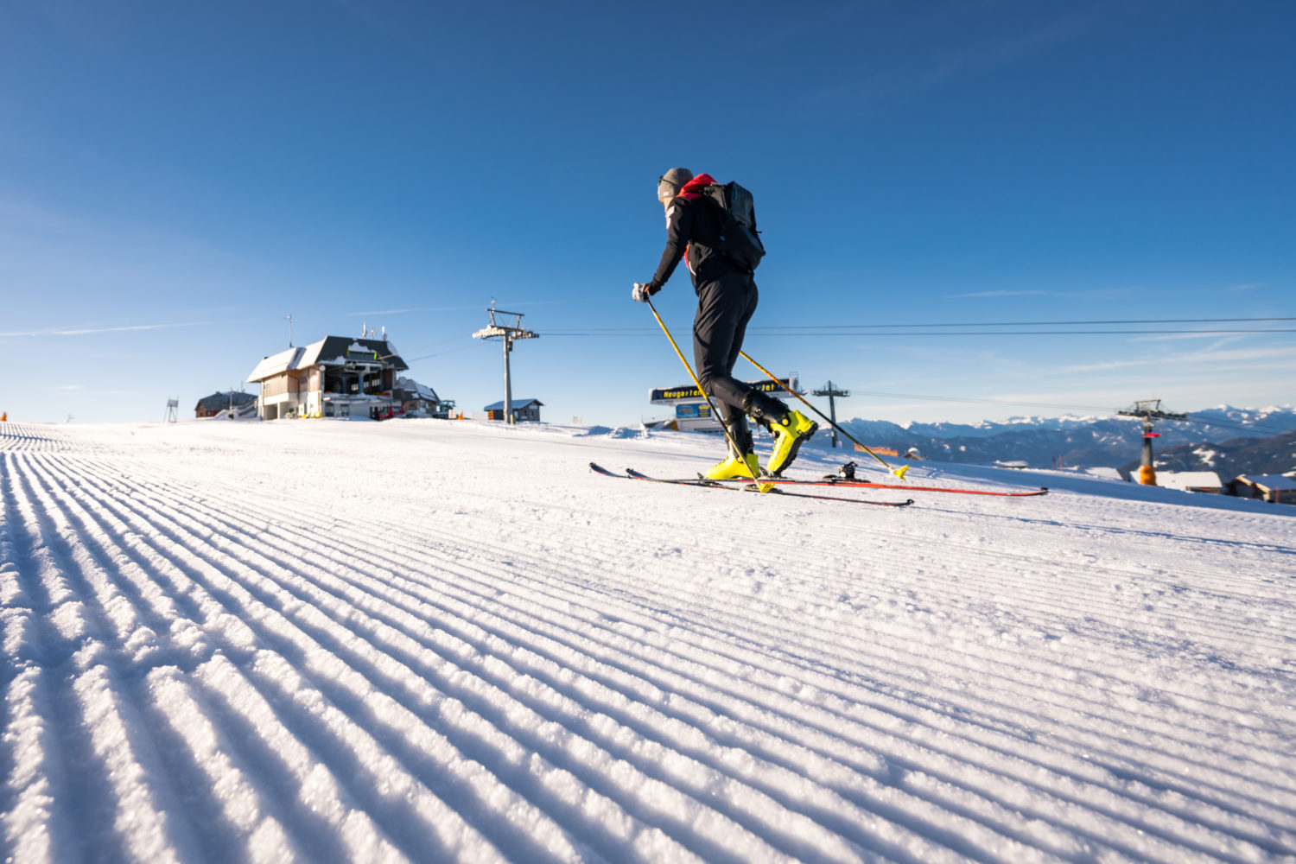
What's the depth of the yellow ski pole at column 702, row 390 in this frame? Tell me briefly.
Somewhere near 11.5 ft.
What's the camera's distance to the black ski pants at column 723, row 339? Tell me briefly.
Its depth is about 11.0 ft.
For this image, determine the depth of the person skiing at column 722, row 327. Tell me briefly.
Its depth is about 11.0 ft.
Depth reading at the spot at column 713, row 349? Tell me briefly.
The camera is 11.0 ft from the spot at column 713, row 349.
Give the depth of the spot at column 728, row 289 relative to the camera. Tell me briefly.
Around 11.0 ft.
depth of the spot at column 683, row 222
Tell me briefly.
10.8 ft.
Compute the norm of the vector from the black ski pants at column 723, row 339 to the yellow ski pole at column 702, row 390. Tell me briefly.
Looks like 1.0 ft.
